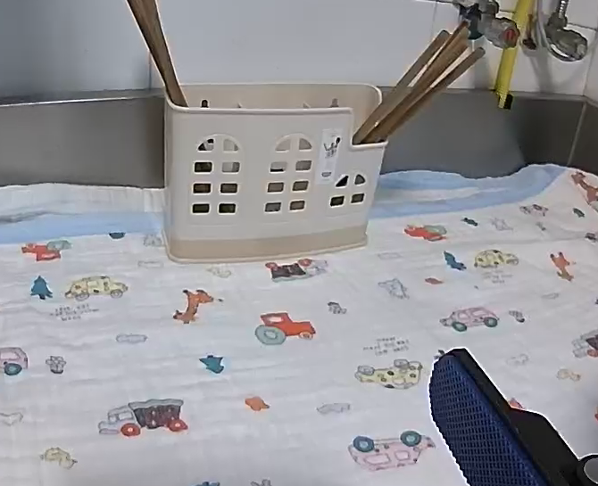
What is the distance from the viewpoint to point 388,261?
51.3 centimetres

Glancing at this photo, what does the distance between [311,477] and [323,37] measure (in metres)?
0.44

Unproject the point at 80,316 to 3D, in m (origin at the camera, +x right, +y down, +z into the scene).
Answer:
(-0.162, 0.057, 0.390)

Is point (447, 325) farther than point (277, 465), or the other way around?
point (447, 325)

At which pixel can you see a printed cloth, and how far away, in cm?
(204, 407), 33.9 cm

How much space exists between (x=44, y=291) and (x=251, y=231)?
0.18 metres

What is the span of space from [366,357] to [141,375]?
162mm

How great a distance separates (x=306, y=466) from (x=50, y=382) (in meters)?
0.17

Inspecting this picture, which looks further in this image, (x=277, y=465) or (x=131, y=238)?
(x=131, y=238)

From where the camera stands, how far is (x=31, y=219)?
1.564 ft

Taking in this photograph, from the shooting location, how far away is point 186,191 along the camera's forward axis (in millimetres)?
438

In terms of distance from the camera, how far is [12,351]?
345mm

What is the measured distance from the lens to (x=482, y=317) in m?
0.46

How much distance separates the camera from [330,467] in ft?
1.03

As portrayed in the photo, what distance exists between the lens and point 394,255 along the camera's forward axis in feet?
1.72

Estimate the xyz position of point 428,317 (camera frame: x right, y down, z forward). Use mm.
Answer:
(110, 63, 451)

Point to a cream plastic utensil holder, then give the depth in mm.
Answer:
[271,185], 455 mm

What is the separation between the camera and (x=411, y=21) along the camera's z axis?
0.59 metres

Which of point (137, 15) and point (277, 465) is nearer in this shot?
point (277, 465)
